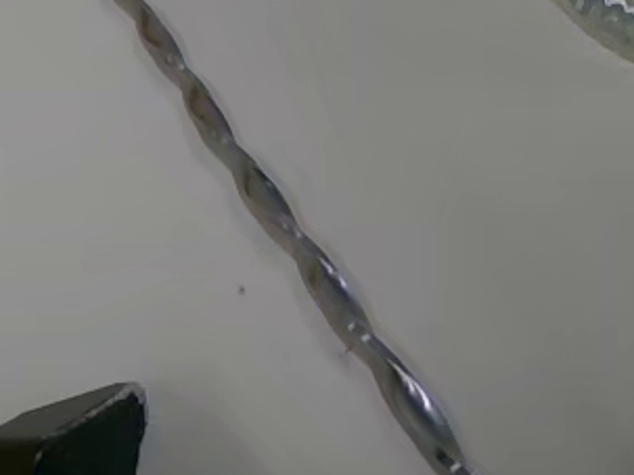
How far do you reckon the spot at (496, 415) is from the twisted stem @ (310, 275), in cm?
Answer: 3.3
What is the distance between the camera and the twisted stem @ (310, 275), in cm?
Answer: 11.9
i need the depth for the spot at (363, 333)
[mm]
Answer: 113
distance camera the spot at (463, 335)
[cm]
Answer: 11.3
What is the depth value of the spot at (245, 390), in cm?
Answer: 10.5
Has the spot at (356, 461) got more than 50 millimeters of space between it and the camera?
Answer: Yes
